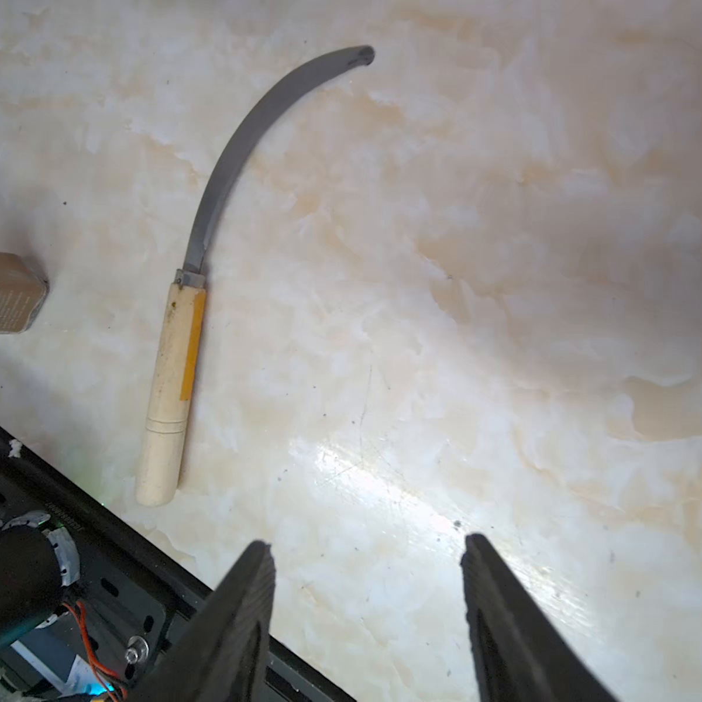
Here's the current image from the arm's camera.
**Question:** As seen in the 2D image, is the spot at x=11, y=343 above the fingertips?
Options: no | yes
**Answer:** yes

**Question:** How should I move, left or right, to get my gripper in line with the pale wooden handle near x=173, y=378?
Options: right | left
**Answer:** left

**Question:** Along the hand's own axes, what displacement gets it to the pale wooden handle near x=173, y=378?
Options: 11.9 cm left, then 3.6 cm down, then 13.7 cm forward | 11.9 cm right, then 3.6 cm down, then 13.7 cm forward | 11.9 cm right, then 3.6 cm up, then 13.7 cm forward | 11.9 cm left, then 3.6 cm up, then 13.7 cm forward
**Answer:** 11.9 cm left, then 3.6 cm down, then 13.7 cm forward

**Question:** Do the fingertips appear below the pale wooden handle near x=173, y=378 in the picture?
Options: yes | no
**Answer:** yes

